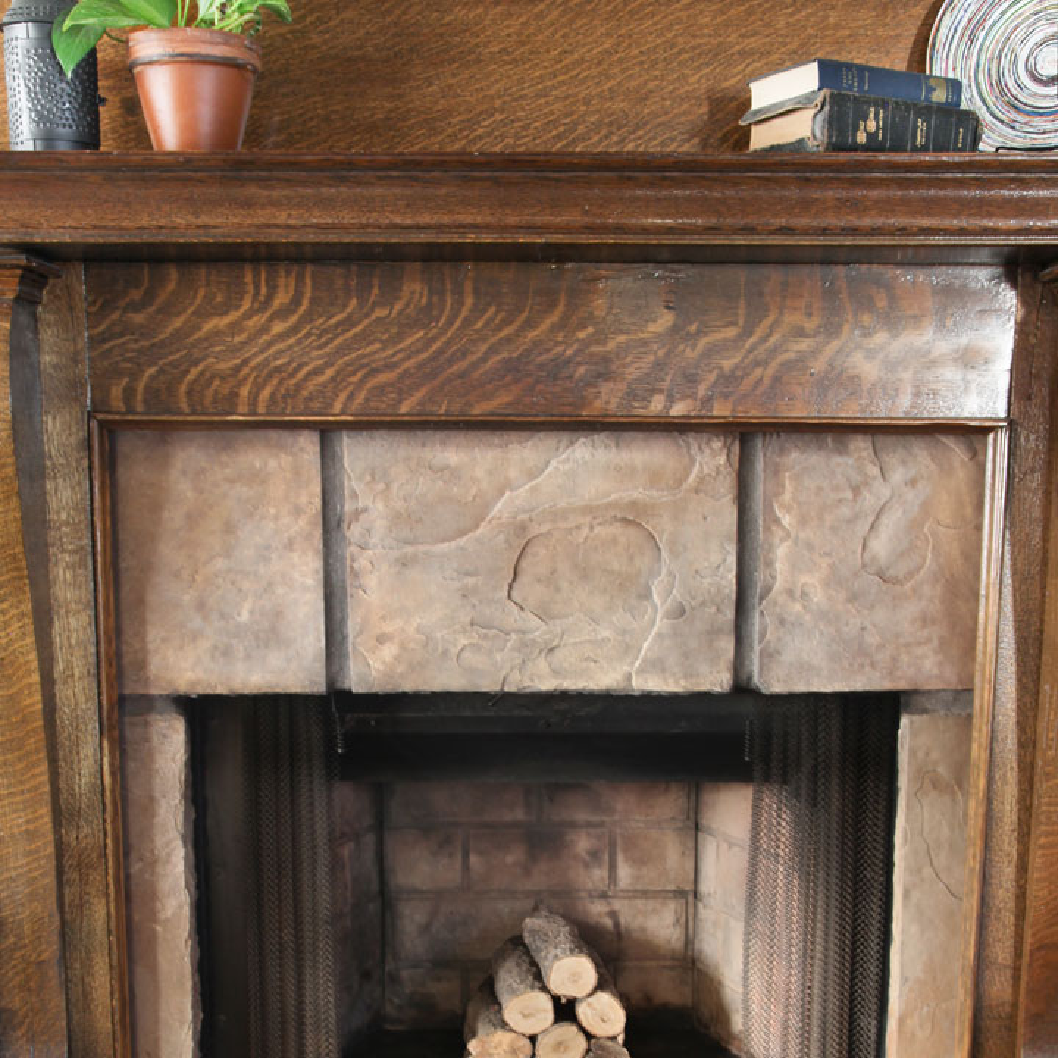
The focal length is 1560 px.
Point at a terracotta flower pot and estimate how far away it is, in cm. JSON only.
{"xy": [194, 85], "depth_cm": 164.8}
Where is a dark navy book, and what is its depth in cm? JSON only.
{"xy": [867, 127], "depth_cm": 167.6}
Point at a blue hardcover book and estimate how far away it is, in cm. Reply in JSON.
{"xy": [850, 83], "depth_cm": 169.4}
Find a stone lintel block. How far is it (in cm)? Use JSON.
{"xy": [541, 560], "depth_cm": 182.1}
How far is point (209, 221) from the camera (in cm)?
161.2
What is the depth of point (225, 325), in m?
1.732
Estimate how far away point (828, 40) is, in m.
1.843
